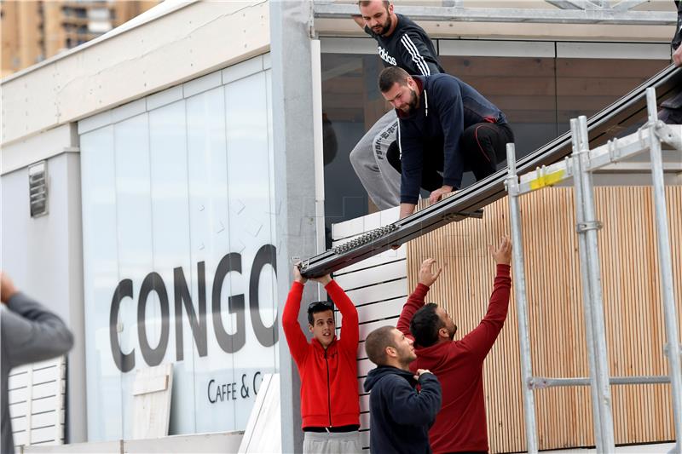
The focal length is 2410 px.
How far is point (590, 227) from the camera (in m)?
11.17
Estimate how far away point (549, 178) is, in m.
11.91
